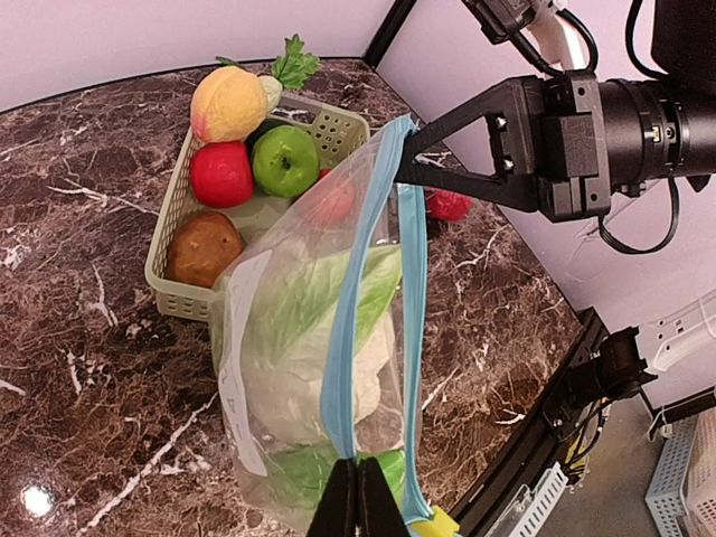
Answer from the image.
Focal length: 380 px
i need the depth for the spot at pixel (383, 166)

about 166 mm

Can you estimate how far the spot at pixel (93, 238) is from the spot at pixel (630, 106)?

about 449 mm

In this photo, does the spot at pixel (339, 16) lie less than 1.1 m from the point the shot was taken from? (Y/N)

Y

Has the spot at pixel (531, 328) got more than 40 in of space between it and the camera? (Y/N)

N

